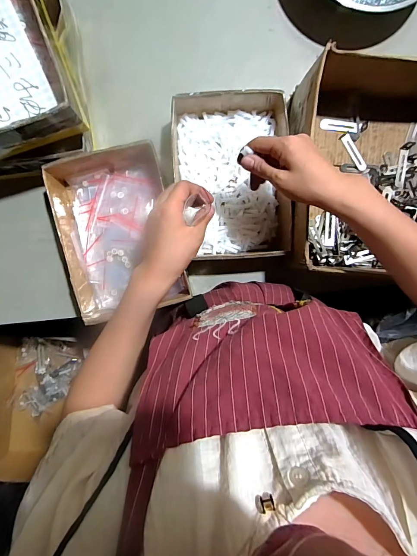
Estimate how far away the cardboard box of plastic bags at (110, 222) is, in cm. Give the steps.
Edge pixels: (62, 158), (105, 321)
Real span: about 27.6 cm
Apparent span = sqrt((105 - 62)^2 + (321 - 158)^2) = 169 px
Focal length: about 310 px
Depth = focal length * real span / apparent span = 310 * 27.6 / 169 = 50.6 cm
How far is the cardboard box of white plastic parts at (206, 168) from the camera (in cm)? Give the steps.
Edge pixels: (231, 90), (231, 258)
Real span: about 27.4 cm
Apparent span = 258 - 90 = 168 px
Depth = focal length * real span / apparent span = 310 * 27.4 / 168 = 50.6 cm
